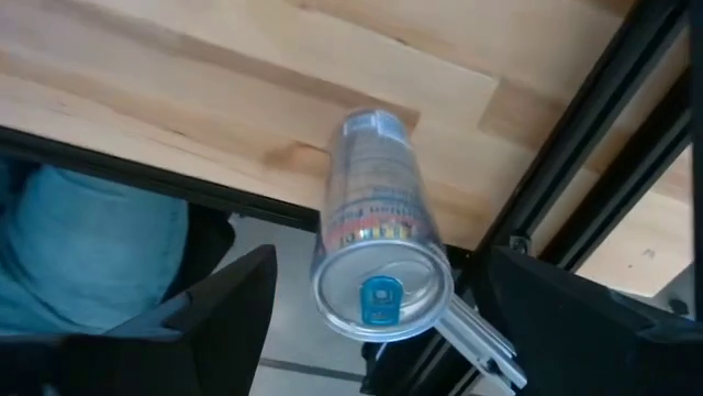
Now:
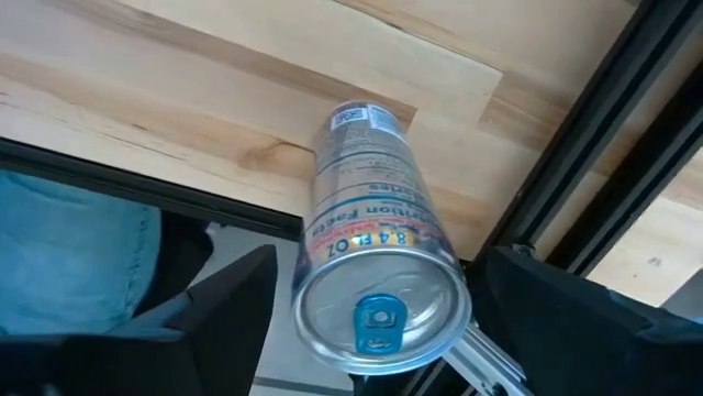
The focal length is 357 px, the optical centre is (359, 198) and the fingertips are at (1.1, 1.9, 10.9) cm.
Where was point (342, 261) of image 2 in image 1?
[350, 249]
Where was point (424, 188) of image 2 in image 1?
[422, 189]
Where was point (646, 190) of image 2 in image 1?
[634, 187]
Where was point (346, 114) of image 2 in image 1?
[357, 122]
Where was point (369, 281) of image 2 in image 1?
[372, 265]
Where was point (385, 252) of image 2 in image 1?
[384, 243]
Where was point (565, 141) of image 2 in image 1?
[557, 143]
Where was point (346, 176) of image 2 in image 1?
[355, 179]
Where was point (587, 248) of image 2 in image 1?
[580, 240]
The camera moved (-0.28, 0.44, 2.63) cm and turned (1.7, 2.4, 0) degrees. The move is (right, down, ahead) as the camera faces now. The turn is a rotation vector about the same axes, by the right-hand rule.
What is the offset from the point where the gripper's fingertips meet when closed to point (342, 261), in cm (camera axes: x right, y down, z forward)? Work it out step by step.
Same point in image 1: (350, 249)
Lens distortion: small
Corrected for the turn = (350, 249) rotated by (-1.7, -2.4, 0) degrees = (335, 260)
Disparity in x = 335 − 342 = -7 px, too small to triangulate
Estimated depth ≈ 9.2 cm
Right of the camera = (x − centre x) × depth / focal length = (342 − 359) × 9.2 / 357 = -0.4 cm
Down from the camera = (y − centre y) × depth / focal length = (261 − 198) × 9.2 / 357 = 1.6 cm
Offset = (right, down, depth) − fingertips = (-0.4, 1.6, 9.2) − (1.1, 1.9, 10.9) = (-1.5, -0.3, -1.7) cm
Would the fingertips close on that exact spot? yes
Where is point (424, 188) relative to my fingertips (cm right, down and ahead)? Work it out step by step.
Same point in image 1: (422, 189)
Lens distortion: small
Corrected for the turn = (422, 189) rotated by (-1.7, -2.4, 0) degrees = (407, 200)
Disparity in x = 407 − 424 = -17 px
Pixels from centre = 407 − 359 = 48 px
Depth = (focal length × move right − pixels from centre × move ahead) / disparity = (357 × (-0.28) − 48 × 2.63) / (-17) = (-99.96 − 126.24) / (-17) = -226.2 / (-17) = 13.3 cm
Right of the camera = (x − centre x) × depth / focal length = (424 − 359) × 13.3 / 357 = 2.4 cm
Down from the camera = (y − centre y) × depth / focal length = (188 − 198) × 13.3 / 357 = -0.4 cm
Offset = (right, down, depth) − fingertips = (2.4, -0.4, 13.3) − (1.1, 1.9, 10.9) = (1.3, -2.3, 2.4) cm
Would the fingertips close on that exact spot? no
